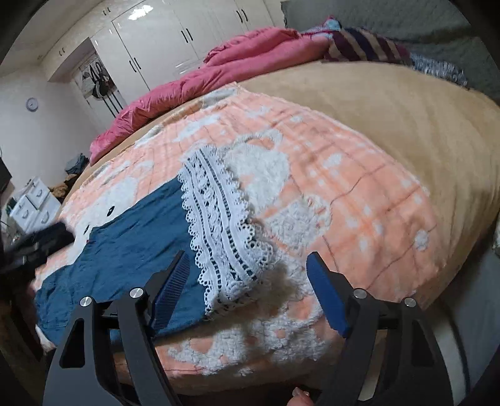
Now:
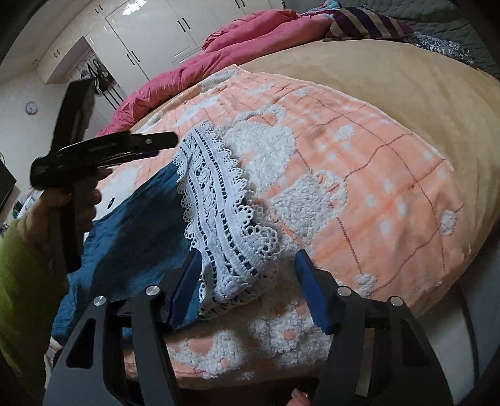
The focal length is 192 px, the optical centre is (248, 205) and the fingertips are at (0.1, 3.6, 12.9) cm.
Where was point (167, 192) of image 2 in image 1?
[172, 206]
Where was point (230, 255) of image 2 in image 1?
[235, 264]
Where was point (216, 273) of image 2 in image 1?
[220, 279]
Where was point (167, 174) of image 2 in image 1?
[171, 189]
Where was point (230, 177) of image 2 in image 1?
[232, 198]
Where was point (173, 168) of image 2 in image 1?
[177, 184]
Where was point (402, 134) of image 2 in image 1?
[385, 164]
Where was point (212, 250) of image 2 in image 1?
[217, 260]
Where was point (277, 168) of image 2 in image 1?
[274, 191]
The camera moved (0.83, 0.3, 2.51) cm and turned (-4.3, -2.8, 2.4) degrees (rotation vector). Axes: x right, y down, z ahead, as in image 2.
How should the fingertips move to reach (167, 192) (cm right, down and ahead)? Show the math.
Same point in image 1: (172, 206)
Lens distortion: small
Corrected for the turn = (172, 206) rotated by (4.3, 2.8, -2.4) degrees = (182, 195)
Parallax in x = 182 - 167 = 15 px
Pixels from centre = 182 - 248 = -66 px
Depth = (focal length * move right - pixels from centre * move ahead) / parallax = (192 * 0.83 - (-66) * 2.51) / 15 = (159.36 - (-165.66)) / 15 = 325.02 / 15 = 21.7 cm
Right of the camera: about -9.8 cm
Down from the camera: about -1.6 cm
Offset = (right, down, depth) - fingertips = (-9.8, -1.6, 21.7) - (0.1, 3.6, 12.9) = (-9.9, -5.2, 8.8) cm
Between the fingers? no
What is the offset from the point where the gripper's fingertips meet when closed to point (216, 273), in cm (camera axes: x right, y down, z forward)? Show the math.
Same point in image 1: (220, 279)
Lens distortion: small
Corrected for the turn = (220, 279) rotated by (4.3, 2.8, -2.4) degrees = (233, 263)
Parallax in x = 233 - 216 = 17 px
Pixels from centre = 233 - 248 = -15 px
Depth = (focal length * move right - pixels from centre * move ahead) / parallax = (192 * 0.83 - (-15) * 2.51) / 17 = (159.36 - (-37.65)) / 17 = 197.01 / 17 = 11.6 cm
Right of the camera: about -2.1 cm
Down from the camera: about 4.3 cm
Offset = (right, down, depth) - fingertips = (-2.1, 4.3, 11.6) - (0.1, 3.6, 12.9) = (-2.2, 0.7, -1.3) cm
Between the fingers? maybe
